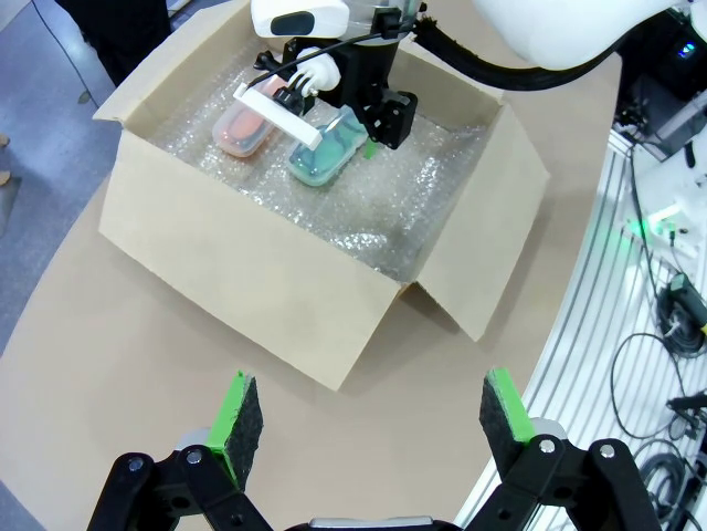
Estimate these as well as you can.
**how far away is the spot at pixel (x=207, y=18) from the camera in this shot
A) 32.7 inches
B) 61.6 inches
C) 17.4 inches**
C)

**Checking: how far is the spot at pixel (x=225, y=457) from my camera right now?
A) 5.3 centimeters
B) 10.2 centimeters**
B)

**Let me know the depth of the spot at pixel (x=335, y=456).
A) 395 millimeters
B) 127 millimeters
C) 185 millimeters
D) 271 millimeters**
A)

